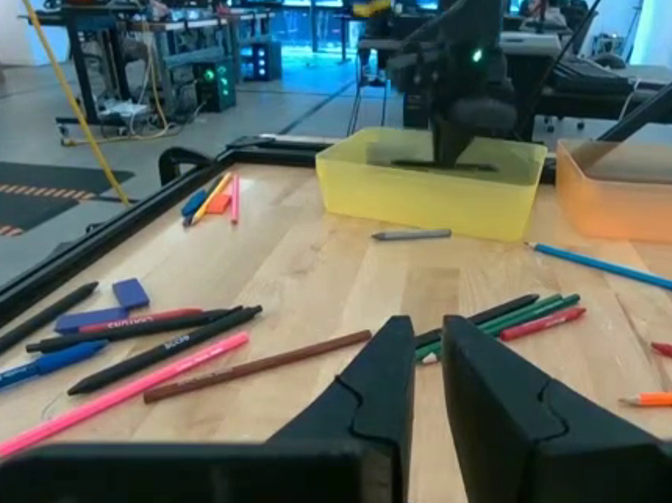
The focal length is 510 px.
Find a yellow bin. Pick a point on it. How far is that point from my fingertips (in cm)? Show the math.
Where the fingertips would meet: pixel (429, 342), depth ≈ 11.0 cm
Yellow bin: pixel (474, 202), depth ≈ 54.9 cm
Ahead = object depth − fingertip depth = 54.9 − 11.0 = 43.9 cm
Right of the fingertips ≈ 9.0 cm
Down from the fingertips ≈ -7.5 cm
Total distance = √(ahead² + right² + down²) = √(43.9² + 9.0² + (-7.5)²) = 45.4 cm
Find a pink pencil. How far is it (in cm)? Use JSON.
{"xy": [122, 394], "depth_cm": 32.2}
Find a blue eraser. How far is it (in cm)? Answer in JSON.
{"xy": [130, 292], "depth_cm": 42.6}
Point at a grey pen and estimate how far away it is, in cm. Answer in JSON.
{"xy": [421, 233], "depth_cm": 55.2}
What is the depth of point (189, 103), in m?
4.824
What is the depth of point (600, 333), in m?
0.400
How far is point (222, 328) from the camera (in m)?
0.390
